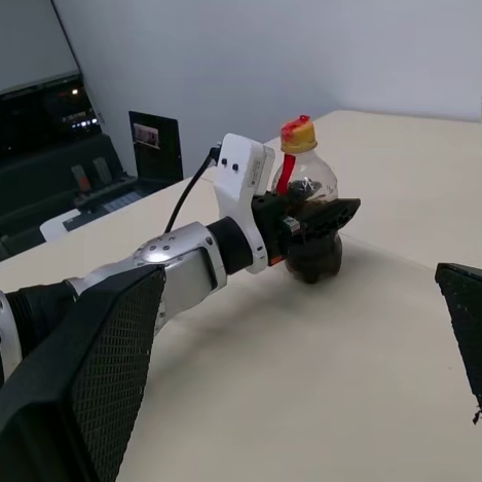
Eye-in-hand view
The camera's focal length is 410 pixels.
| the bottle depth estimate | 36 centimeters. |
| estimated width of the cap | 3 centimeters. |
